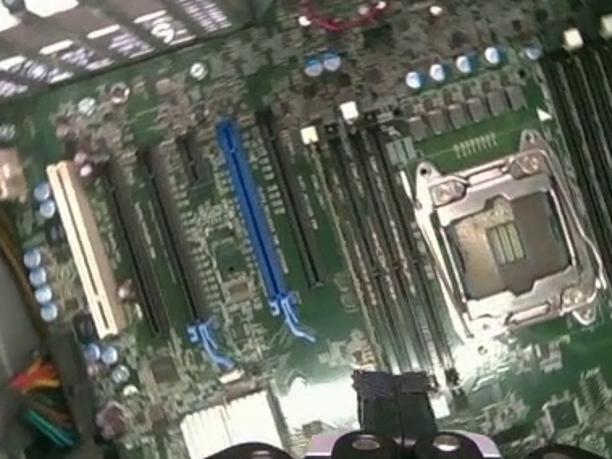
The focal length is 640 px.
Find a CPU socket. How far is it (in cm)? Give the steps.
Position in the image: (515, 256)
Edges: (481, 164), (538, 321)
Apparent size = sqrt((538 - 481)**2 + (321 - 164)**2) = 167 px
True size ~ 8.3 cm
Distance from the camera = focal length * true size / apparent size = 640 * 8.3 / 167 = 31.8 cm
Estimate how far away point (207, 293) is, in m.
0.320
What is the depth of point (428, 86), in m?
0.323
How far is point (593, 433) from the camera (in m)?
0.323
